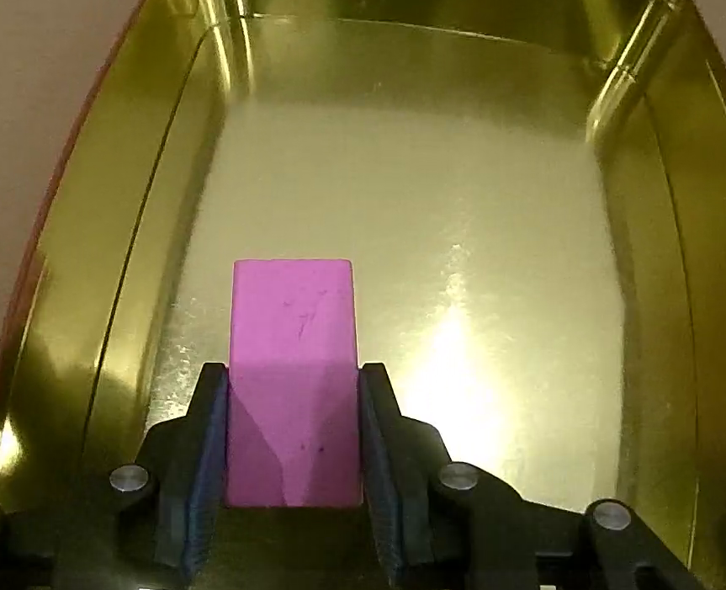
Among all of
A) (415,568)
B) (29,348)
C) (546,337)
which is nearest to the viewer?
(415,568)

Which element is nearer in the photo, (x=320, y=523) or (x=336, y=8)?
(x=320, y=523)

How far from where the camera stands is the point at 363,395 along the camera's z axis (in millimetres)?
107

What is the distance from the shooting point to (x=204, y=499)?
0.257ft

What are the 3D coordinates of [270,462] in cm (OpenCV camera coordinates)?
(-1.9, 3.6, 10.4)

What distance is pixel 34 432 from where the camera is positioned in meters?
0.090

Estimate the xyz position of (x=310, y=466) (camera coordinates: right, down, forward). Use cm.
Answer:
(-1.0, 3.6, 10.5)

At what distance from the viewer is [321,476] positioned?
10.4cm

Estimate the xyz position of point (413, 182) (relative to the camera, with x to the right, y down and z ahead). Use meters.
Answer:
(0.016, -0.034, 0.155)

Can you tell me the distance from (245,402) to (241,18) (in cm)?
13.8

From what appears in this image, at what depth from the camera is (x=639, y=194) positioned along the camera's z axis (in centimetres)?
15.6

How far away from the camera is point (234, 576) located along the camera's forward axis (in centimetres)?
11.7

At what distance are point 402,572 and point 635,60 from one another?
0.621 ft

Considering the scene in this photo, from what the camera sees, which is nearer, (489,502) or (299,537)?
(489,502)

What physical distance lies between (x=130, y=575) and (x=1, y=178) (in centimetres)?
16.7

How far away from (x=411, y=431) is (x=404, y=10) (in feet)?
0.474

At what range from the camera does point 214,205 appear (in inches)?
5.89

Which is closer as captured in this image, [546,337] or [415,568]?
[415,568]

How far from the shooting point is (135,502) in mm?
68

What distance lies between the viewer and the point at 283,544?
0.121 m

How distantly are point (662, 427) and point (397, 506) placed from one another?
3.99 inches

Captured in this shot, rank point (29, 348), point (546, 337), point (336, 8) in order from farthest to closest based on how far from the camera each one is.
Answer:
point (336, 8) → point (546, 337) → point (29, 348)

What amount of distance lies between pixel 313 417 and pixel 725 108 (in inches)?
5.87
